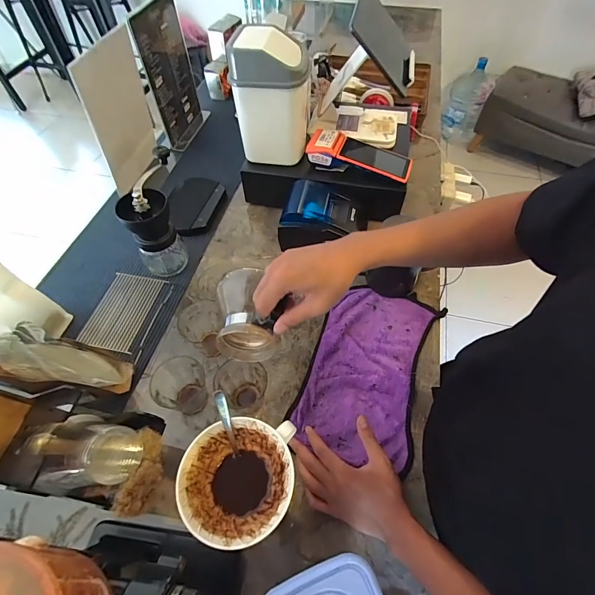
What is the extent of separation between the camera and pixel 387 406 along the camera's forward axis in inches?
21.79

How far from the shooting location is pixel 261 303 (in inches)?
15.56

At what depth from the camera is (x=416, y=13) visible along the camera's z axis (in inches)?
57.54

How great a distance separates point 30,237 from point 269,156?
1999 millimetres

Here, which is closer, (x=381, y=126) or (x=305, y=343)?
(x=305, y=343)

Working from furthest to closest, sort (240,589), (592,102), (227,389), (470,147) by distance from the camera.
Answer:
(470,147)
(592,102)
(227,389)
(240,589)

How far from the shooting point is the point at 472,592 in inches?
13.75

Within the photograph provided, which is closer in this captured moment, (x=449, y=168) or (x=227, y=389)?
(x=227, y=389)

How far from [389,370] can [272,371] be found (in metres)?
0.200

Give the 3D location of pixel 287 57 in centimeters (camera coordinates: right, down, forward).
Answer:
(-1.9, -46.0, 65.9)

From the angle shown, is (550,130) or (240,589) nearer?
(240,589)

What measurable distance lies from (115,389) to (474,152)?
2.687 m

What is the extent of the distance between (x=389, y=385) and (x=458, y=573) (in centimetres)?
25.1

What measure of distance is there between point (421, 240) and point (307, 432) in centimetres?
31.4

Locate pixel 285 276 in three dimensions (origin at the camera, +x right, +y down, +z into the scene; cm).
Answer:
(-1.3, -2.3, 38.1)

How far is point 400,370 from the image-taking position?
1.922 ft

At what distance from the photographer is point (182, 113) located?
0.965m

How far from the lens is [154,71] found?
82.5 centimetres

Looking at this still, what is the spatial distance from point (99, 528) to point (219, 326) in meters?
0.328

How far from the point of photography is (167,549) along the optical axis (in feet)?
1.439

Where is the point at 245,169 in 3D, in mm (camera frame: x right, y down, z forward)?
(-114, -281, 760)

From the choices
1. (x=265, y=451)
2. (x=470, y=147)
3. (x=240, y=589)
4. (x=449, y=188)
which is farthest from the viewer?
(x=470, y=147)

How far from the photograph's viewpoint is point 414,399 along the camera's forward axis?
0.565 metres
